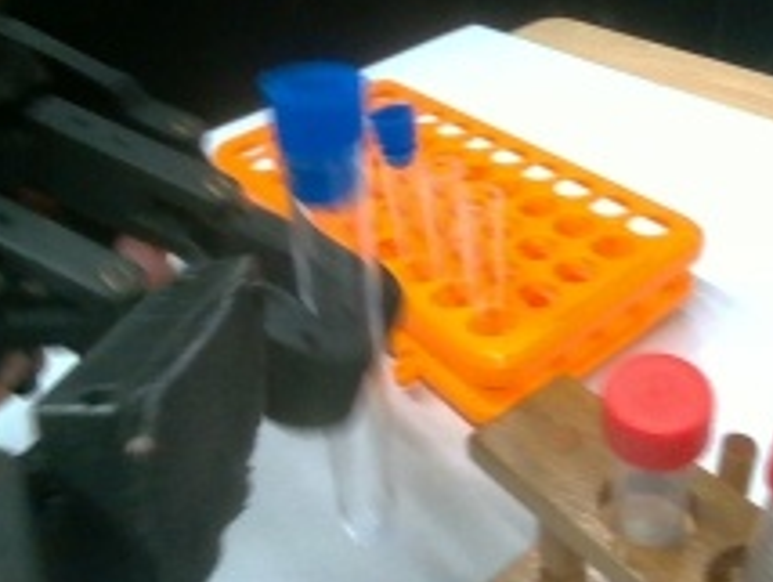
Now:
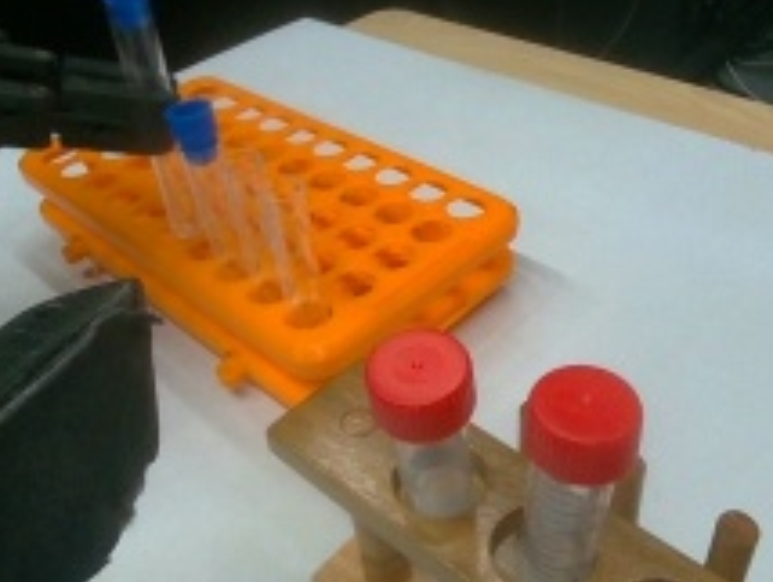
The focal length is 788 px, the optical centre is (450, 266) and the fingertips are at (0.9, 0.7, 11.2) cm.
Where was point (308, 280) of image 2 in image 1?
[492, 287]
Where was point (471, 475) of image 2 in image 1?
[683, 507]
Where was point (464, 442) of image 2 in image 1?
[685, 475]
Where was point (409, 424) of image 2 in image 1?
[642, 451]
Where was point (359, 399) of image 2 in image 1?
[564, 415]
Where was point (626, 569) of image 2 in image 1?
out of view
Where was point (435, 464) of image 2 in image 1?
[650, 491]
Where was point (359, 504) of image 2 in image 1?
[561, 520]
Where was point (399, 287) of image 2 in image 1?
[581, 301]
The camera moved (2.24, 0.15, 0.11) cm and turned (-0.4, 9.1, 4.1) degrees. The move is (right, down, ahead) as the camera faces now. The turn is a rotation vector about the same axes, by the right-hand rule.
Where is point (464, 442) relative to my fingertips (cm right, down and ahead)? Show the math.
In image 1: (685, 475)
Lens distortion: small
Corrected for the turn = (685, 475) rotated by (0.4, -9.1, -4.1) degrees = (567, 450)
Parallax in x = 567 - 464 = 103 px
Pixels from centre = 567 - 450 = 117 px
Depth = (focal length * move right - pixels from centre * move ahead) / parallax = (788 * 2.24 - 117 * 0.11) / 103 = (1765.12 - 12.87) / 103 = 1752.25 / 103 = 17.0 cm
Right of the camera = (x - centre x) * depth / focal length = (464 - 450) * 17.0 / 788 = 0.3 cm
Down from the camera = (y - centre y) * depth / focal length = (442 - 266) * 17.0 / 788 = 3.8 cm
From the fingertips = (right, down, depth) - fingertips = (0.3, 3.8, 17.0) - (0.9, 0.7, 11.2) = (-0.6, 3.1, 5.8) cm
Between the fingers? no
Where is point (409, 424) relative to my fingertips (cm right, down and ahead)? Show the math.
In image 1: (642, 451)
Lens distortion: small
Corrected for the turn = (642, 451) rotated by (0.4, -9.1, -4.1) degrees = (525, 431)
Parallax in x = 525 - 409 = 116 px
Pixels from centre = 525 - 450 = 75 px
Depth = (focal length * move right - pixels from centre * move ahead) / parallax = (788 * 2.24 - 75 * 0.11) / 116 = (1765.12 - 8.25) / 116 = 1756.87 / 116 = 15.1 cm
Right of the camera = (x - centre x) * depth / focal length = (409 - 450) * 15.1 / 788 = -0.8 cm
Down from the camera = (y - centre y) * depth / focal length = (424 - 266) * 15.1 / 788 = 3.0 cm
From the fingertips = (right, down, depth) - fingertips = (-0.8, 3.0, 15.1) - (0.9, 0.7, 11.2) = (-1.7, 2.3, 3.9) cm
Between the fingers? no
